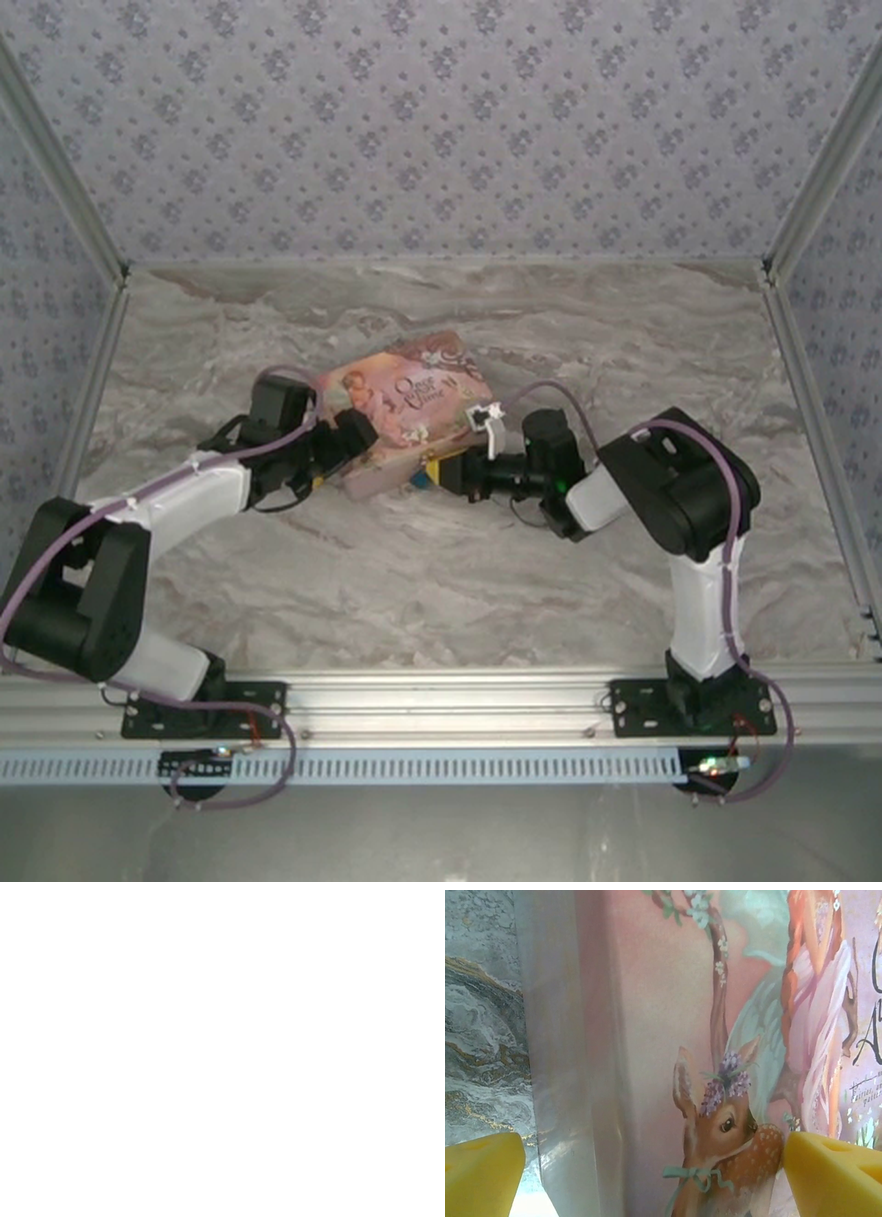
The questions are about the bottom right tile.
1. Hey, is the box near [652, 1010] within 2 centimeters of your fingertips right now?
No.
